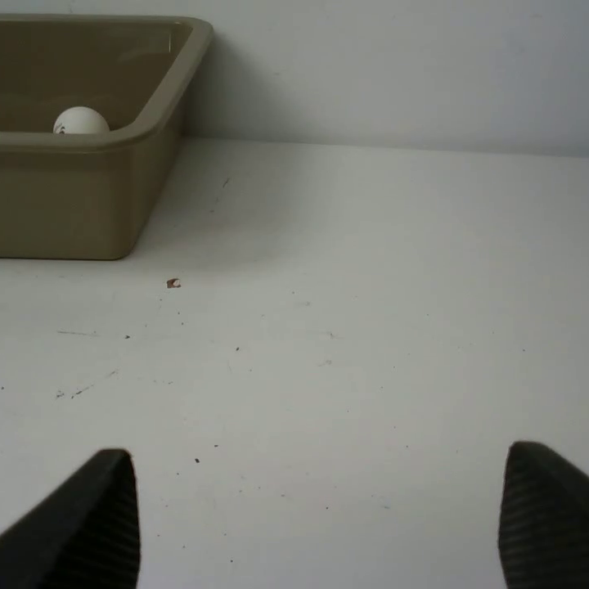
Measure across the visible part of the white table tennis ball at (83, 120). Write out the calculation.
Actual size ≈ 3.4 cm
Edges: (56, 120), (105, 120)
Size in the image = 105 - 56 = 49 px
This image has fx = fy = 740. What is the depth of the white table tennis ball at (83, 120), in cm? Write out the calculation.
Distance = focal length * actual size / size in the image = 740 * 3.4 / 49 = 51.3 cm
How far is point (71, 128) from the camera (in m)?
0.531
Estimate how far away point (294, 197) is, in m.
0.514
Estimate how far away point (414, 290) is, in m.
0.418
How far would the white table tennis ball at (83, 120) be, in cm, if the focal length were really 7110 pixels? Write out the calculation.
Distance = focal length * actual size / size in the image = 7110 * 3.4 / 49 = 493.3 cm
